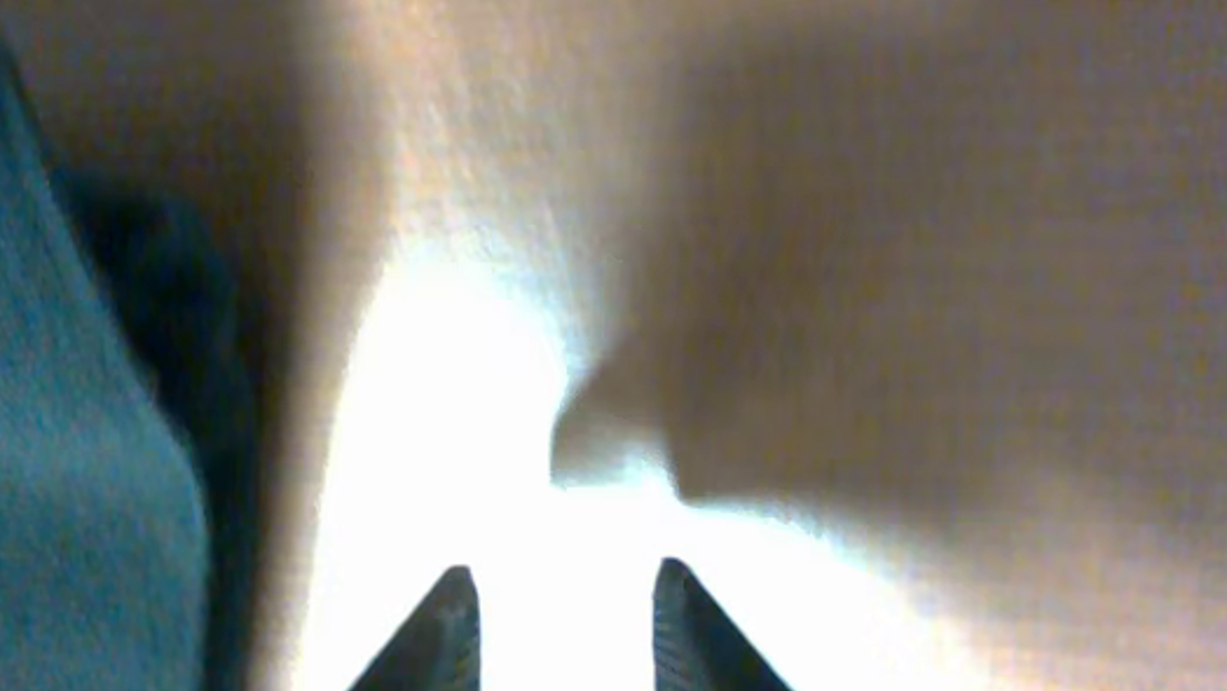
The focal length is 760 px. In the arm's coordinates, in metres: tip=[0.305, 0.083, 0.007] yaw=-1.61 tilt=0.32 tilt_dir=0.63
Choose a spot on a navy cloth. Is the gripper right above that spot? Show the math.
Navy cloth: at (12, 525)
Spot straight below the gripper: (587, 548)
Error right in the image ≈ -0.101 m
Error up in the image ≈ -0.004 m
Image right, in the arm's axes = (cos(yaw), sin(yaw)) = (cos(-1.61), sin(-1.61)) = (-0.039, -0.999)
Image up, in the arm's axes = (-sin(yaw), cos(yaw)) = (0.999, -0.039)
Move = error right · image right + error up · image up = -0.101 · (-0.039, -0.999) + (-0.004) · (0.999, -0.039) = (0.000, 0.101) m
Target = tip + move = (0.305, 0.083) + (0.000, 0.101) = (0.305, 0.184) m
Length of the move = √(0.000² + 0.101²) = 0.101 m
Lined up (within 0.02 m)? 0.101 ≥ 0.02, so no
